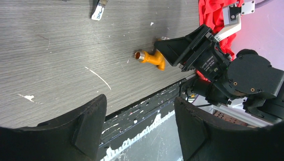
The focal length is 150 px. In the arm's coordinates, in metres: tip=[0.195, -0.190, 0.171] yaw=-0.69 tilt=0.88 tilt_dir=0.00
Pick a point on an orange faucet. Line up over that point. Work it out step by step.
Orange faucet: pixel (152, 58)
Where the gripper would land: (80, 68)
Offset right in the image ~ 0.162 m
Offset up in the image ~ -0.001 m
Image right, in the arm's axes = (cos(yaw), sin(yaw)) = (cos(-0.69), sin(-0.69)) = (0.771, -0.637)
Image up, in the arm's axes = (-sin(yaw), cos(yaw)) = (0.637, 0.771)
Move = offset right * image right + offset up * image up = 0.162 * (0.771, -0.637) + (-0.001) * (0.637, 0.771) = (0.124, -0.104) m
New position = tip + move = (0.195, -0.190) + (0.124, -0.104) = (0.319, -0.294) m
Length of the move = sqrt(0.124**2 + (-0.104)**2) = 0.162 m
Already lined up (within 0.02 m)? 0.162 >= 0.02, so no
